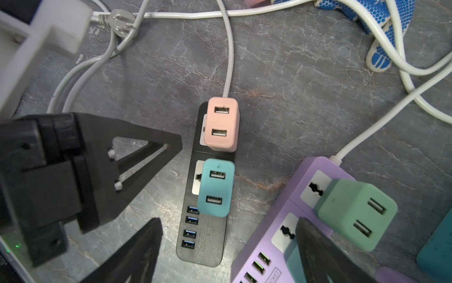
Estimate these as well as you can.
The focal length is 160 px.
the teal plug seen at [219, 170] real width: 2.6 centimetres
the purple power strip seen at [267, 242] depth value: 15.7 centimetres
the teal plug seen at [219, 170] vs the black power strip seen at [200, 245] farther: The black power strip
